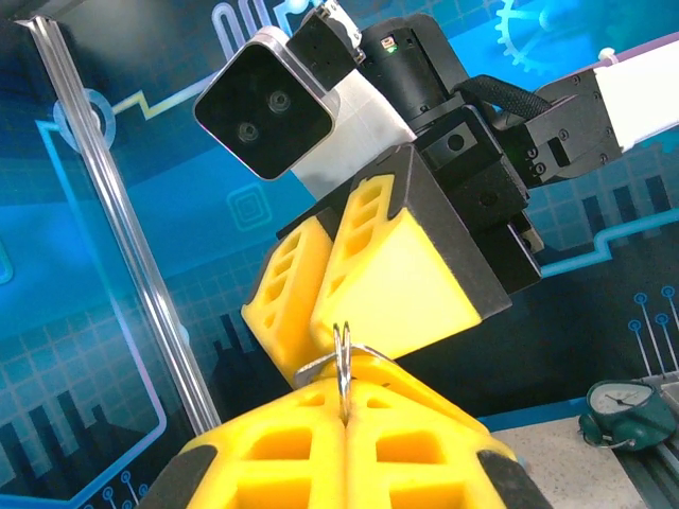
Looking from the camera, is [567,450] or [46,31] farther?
[46,31]

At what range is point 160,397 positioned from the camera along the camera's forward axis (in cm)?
77.4

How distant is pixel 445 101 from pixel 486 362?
56.9 centimetres

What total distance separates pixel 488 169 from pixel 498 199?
1.2cm

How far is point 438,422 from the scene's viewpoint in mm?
71

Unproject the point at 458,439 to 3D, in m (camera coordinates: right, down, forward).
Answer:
(0.019, 0.030, 0.066)

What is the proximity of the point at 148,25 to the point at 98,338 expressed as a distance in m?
0.553

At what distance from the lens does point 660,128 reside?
0.262 metres

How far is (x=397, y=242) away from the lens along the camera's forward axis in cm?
9.3

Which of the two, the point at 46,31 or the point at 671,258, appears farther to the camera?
the point at 46,31

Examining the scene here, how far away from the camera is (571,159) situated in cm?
21.6

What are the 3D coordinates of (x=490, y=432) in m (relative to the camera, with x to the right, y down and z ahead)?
(0.242, 0.286, 0.657)

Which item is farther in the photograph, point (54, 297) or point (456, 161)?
point (54, 297)

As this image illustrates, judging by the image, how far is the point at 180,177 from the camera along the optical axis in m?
0.767

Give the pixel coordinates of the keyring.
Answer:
(342, 362)

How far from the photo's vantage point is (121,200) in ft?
2.582

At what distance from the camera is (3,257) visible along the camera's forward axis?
0.594m

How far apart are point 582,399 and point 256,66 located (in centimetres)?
72.0
